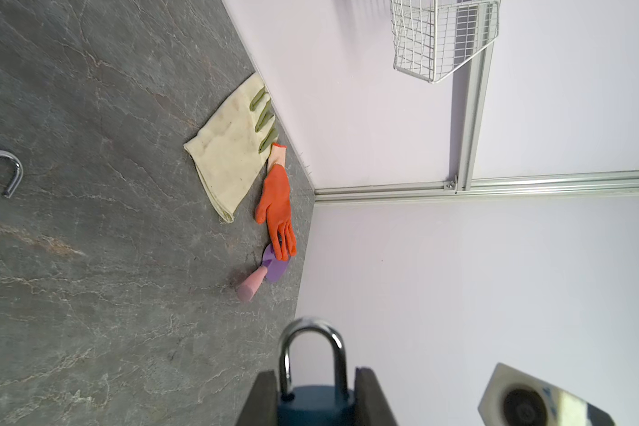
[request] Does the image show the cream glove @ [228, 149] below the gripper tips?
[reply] no
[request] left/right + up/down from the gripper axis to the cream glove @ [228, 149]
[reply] left: 11.6 cm, down: 3.6 cm
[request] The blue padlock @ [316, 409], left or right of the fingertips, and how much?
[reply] right: 0.3 cm
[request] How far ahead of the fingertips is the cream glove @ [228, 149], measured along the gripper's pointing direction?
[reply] 39.9 cm
